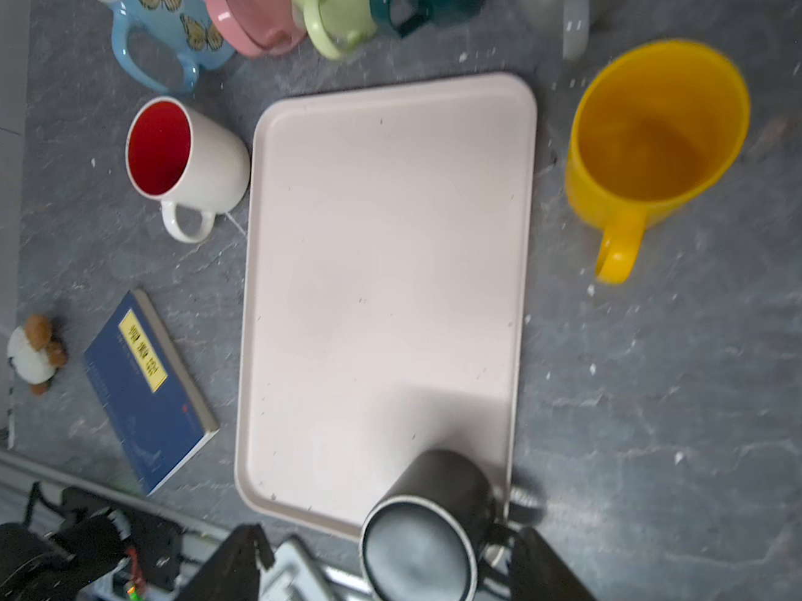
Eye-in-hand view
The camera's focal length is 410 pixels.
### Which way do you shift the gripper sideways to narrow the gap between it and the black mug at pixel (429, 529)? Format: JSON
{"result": "right"}

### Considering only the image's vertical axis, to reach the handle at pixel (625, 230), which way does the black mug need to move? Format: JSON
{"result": "up"}

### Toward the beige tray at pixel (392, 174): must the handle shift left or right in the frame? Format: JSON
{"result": "left"}

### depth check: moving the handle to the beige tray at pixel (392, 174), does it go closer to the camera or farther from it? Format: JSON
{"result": "farther"}

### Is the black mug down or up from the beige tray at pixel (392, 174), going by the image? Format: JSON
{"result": "down"}

